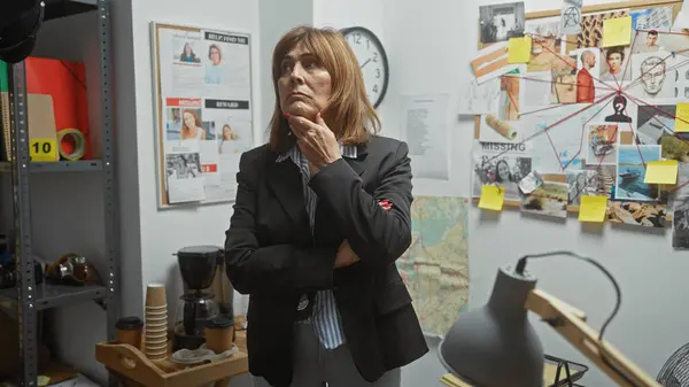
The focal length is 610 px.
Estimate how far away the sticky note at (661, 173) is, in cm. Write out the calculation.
Edges: (645, 172), (678, 172)
Actual span ≈ 11.1 cm
Apparent span = 678 - 645 = 33 px
Depth = focal length * actual span / apparent span = 610 * 11.1 / 33 = 205.2 cm
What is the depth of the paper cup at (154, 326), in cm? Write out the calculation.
Edges: (143, 327), (168, 326)
Actual span ≈ 8.1 cm
Apparent span = sqrt((168 - 143)^2 + (327 - 326)^2) = 25 px
Depth = focal length * actual span / apparent span = 610 * 8.1 / 25 = 197.6 cm
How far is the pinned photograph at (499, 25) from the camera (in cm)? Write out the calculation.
Edges: (478, 23), (524, 23)
Actual span ≈ 17.9 cm
Apparent span = 524 - 478 = 46 px
Depth = focal length * actual span / apparent span = 610 * 17.9 / 46 = 237.4 cm
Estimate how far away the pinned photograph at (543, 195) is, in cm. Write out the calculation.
Edges: (520, 191), (568, 191)
Actual span ≈ 18.2 cm
Apparent span = 568 - 520 = 48 px
Depth = focal length * actual span / apparent span = 610 * 18.2 / 48 = 231.3 cm
